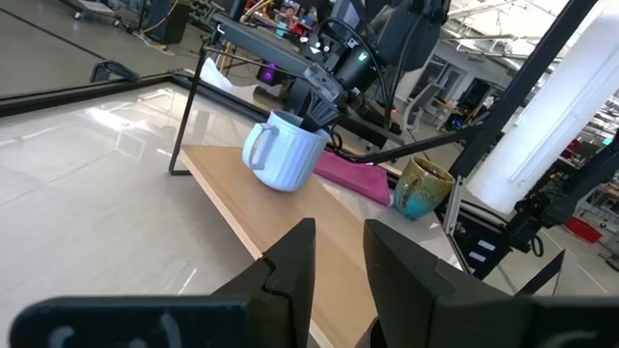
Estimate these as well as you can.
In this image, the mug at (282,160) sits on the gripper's left.
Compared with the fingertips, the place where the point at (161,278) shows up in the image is lower.
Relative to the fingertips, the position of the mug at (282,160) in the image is higher.
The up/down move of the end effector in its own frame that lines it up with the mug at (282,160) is 6 cm down.
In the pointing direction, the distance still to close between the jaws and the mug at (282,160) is 28 cm.
